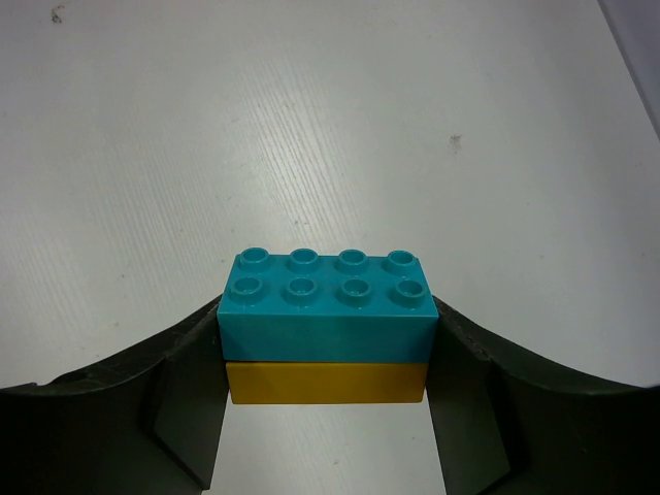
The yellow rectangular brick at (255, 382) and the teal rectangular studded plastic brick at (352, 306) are 4.0 cm apart.
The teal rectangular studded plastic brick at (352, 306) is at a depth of 11.7 cm.
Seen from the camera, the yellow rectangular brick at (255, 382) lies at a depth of 12.7 cm.
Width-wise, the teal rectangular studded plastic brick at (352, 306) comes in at 3.5 cm.
